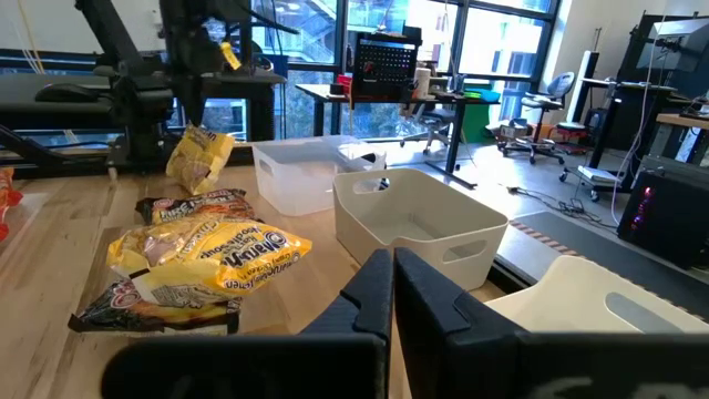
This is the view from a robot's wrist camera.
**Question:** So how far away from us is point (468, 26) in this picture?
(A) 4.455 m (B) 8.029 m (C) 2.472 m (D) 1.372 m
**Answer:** A

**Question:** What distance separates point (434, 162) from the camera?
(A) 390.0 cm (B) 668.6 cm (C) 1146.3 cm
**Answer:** A

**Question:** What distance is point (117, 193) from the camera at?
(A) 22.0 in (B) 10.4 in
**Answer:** A

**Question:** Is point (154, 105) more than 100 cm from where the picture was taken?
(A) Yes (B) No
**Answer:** B

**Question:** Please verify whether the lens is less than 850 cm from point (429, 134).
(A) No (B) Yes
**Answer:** B

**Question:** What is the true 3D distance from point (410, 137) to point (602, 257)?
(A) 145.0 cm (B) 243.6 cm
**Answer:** B

